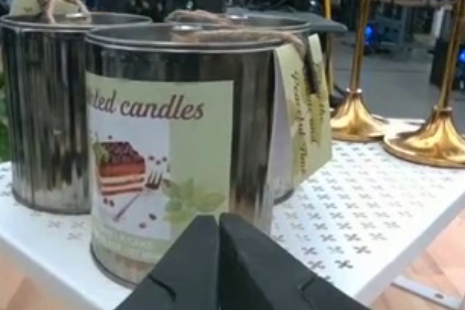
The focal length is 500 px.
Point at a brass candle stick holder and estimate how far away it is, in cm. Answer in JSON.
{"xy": [435, 146], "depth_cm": 31.6}
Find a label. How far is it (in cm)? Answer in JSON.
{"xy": [161, 123], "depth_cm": 15.6}
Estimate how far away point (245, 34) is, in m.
0.158
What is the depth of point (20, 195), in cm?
25.2
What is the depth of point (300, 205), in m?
0.252
